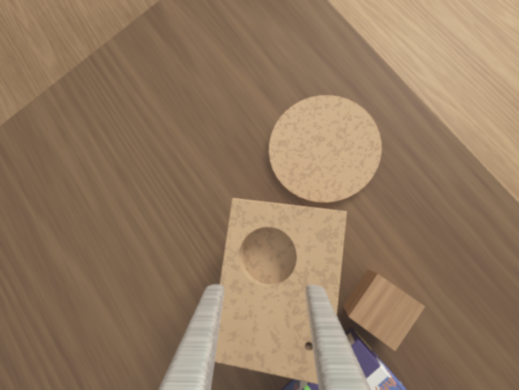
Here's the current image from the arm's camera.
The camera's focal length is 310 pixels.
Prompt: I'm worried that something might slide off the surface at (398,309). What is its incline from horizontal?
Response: 0°

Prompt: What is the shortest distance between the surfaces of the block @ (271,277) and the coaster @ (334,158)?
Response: 12 mm

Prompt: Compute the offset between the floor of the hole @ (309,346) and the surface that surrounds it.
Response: 8 mm

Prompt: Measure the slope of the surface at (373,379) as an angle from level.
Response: 0°

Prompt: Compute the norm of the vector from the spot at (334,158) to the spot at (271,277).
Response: 118 mm

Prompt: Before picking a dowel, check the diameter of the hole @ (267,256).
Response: 34 mm

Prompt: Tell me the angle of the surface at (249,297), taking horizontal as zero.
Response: 0°

